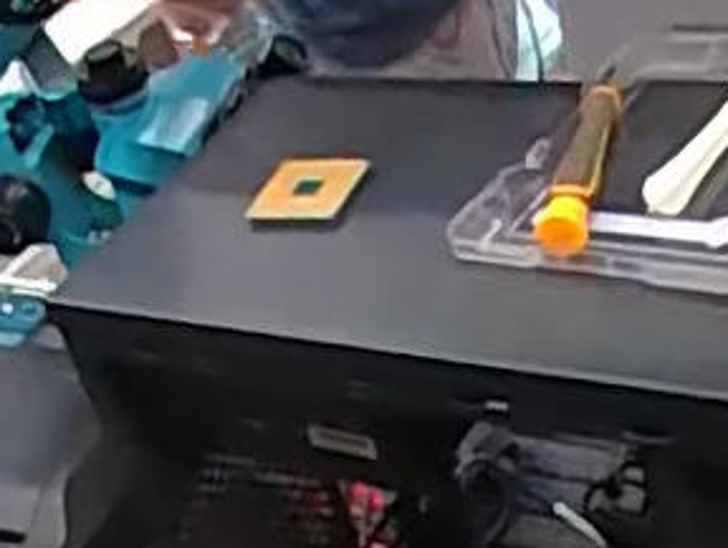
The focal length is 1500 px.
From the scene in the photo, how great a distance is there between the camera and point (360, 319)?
1.704ft

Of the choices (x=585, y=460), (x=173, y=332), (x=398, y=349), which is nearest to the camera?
(x=398, y=349)

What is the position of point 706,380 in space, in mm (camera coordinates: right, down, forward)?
(101, 31, 447)

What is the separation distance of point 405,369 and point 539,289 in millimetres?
53

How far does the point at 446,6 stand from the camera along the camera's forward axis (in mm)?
1775

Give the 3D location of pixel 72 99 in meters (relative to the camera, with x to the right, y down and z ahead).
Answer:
(-0.227, -0.135, 1.147)

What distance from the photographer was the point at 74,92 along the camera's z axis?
1.139m

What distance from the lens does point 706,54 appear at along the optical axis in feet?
2.016

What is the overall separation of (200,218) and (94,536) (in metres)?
0.306

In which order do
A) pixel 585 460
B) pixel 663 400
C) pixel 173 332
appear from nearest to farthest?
pixel 663 400
pixel 173 332
pixel 585 460

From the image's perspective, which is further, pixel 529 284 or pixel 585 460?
pixel 585 460

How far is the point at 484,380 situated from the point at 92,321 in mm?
180

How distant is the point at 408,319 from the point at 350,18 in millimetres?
1394

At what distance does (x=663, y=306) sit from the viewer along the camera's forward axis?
48.1 cm

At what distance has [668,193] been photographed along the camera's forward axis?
51.1cm

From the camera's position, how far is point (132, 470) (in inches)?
32.95

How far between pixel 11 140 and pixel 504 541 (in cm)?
48.1

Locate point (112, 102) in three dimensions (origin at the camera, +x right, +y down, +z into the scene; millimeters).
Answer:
(-185, -126, 1089)

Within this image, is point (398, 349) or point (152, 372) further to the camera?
point (152, 372)

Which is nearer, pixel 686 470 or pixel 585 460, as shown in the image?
pixel 686 470

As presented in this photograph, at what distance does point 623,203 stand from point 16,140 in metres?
0.738

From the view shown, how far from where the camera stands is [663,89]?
2.010ft

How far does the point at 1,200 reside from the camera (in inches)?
42.88
